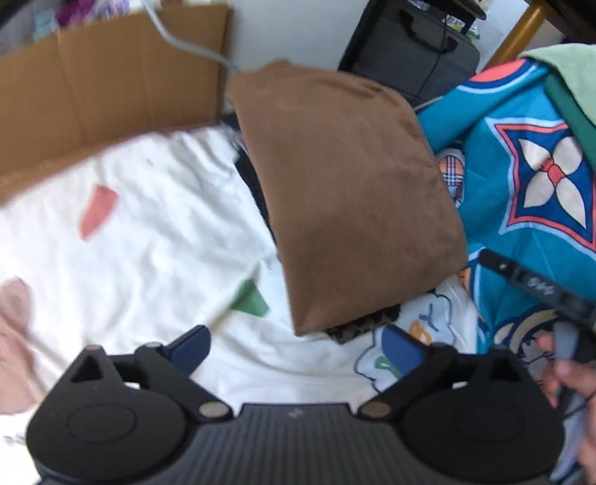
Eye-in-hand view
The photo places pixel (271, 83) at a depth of 26.0 cm.
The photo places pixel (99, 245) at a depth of 25.4 cm.
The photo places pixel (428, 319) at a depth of 31.8 cm.
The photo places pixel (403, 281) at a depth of 26.8 cm.
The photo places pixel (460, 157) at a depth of 32.4 cm.
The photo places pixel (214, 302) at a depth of 26.4 cm.
